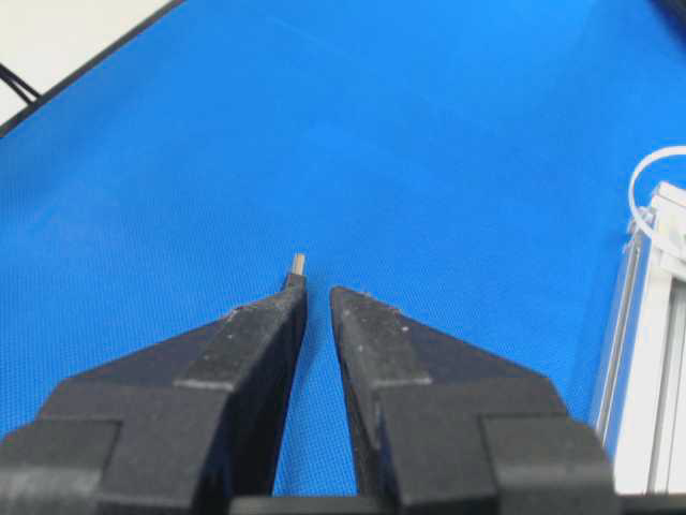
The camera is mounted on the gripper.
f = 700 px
Does the camera see pixel column 485, row 436 from a shorter distance than pixel column 93, row 277?
(a) Yes
(b) No
Answer:
(a)
How far off is pixel column 184, row 113 from whoever took this picture?
(a) 16 centimetres
(b) 4 centimetres
(c) 34 centimetres
(d) 8 centimetres
Answer:
(c)
the depth at pixel column 474, row 400?
(a) 15 centimetres
(b) 8 centimetres
(c) 4 centimetres
Answer:
(b)
Depth estimate for pixel column 364, row 25, please.
(a) 86 centimetres
(b) 40 centimetres
Answer:
(b)
How far do you reckon pixel column 434, row 277 is from pixel column 93, row 277?
(a) 25 centimetres
(b) 14 centimetres
Answer:
(b)
